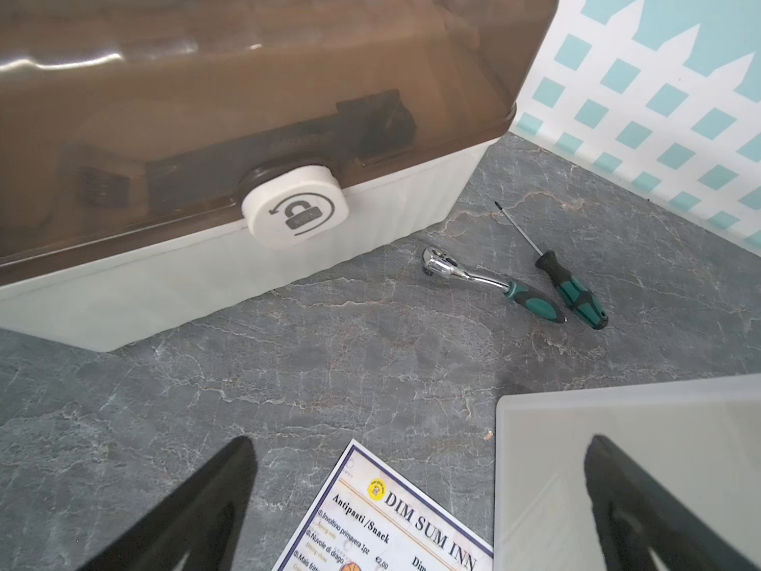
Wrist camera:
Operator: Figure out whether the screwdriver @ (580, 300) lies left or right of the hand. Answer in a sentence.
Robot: To bring the tool in line with the screwdriver @ (580, 300), nudge it right.
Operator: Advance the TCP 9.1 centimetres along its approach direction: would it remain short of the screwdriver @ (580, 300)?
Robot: Yes.
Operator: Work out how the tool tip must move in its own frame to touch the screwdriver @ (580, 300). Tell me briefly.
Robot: Go 16.2 centimetres right, 9.6 centimetres down and 22.3 centimetres forward.
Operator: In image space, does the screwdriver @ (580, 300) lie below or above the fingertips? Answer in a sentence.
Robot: In the frame, the screwdriver @ (580, 300) is above the fingertips.
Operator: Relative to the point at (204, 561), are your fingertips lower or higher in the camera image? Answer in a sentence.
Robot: The fingertips are higher in the camera image.
